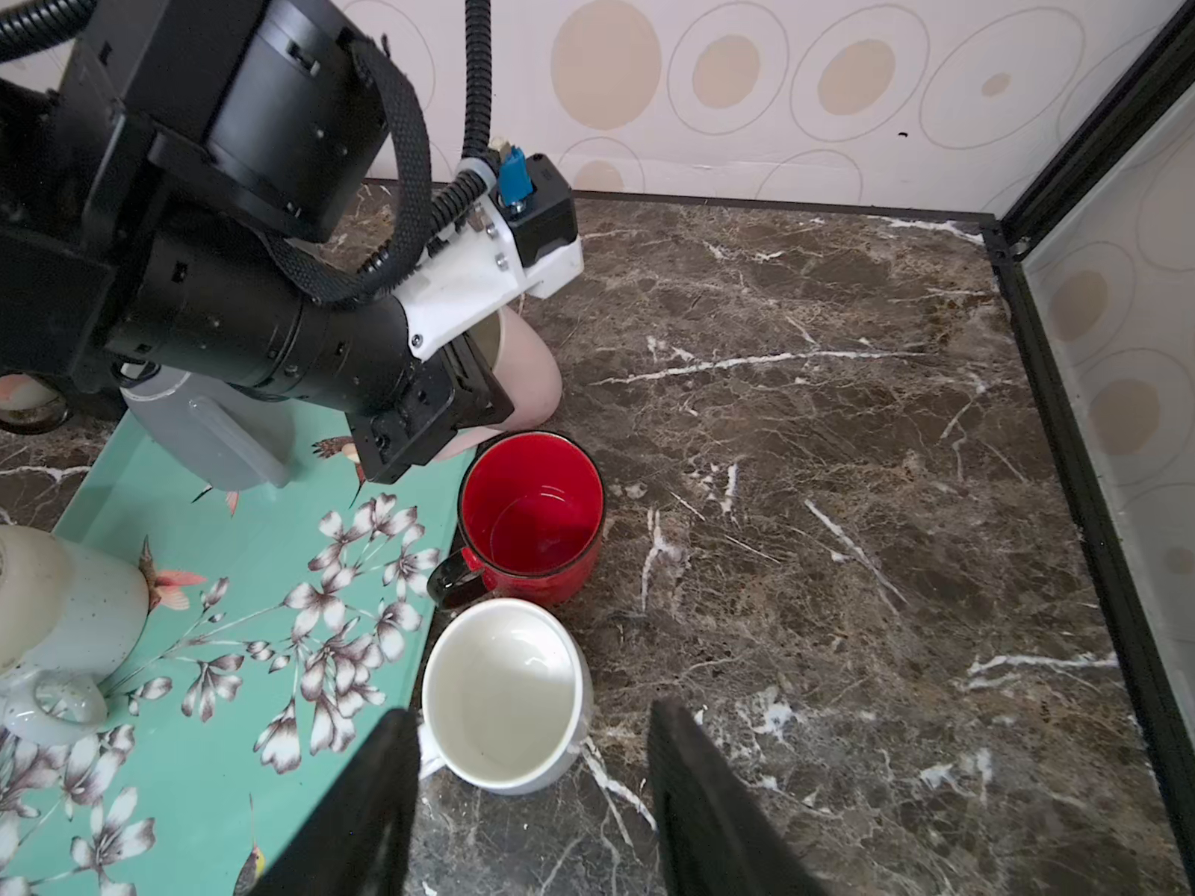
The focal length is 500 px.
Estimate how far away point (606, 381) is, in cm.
43.1
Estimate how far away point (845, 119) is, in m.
0.47
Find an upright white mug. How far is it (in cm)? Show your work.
Location: (499, 692)
Edges: (426, 665), (588, 727)
Span in pixels = sqrt((588 - 426)^2 + (727 - 665)^2) = 173 px
Physical span: about 8.5 cm
Distance = focal length * physical span / span in pixels = 500 * 8.5 / 173 = 24.6 cm
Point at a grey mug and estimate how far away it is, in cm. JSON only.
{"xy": [215, 434], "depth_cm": 34.4}
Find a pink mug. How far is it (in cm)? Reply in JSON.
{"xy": [529, 364], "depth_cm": 35.0}
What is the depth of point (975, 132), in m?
0.46
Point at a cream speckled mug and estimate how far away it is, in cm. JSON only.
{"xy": [13, 606], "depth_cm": 28.0}
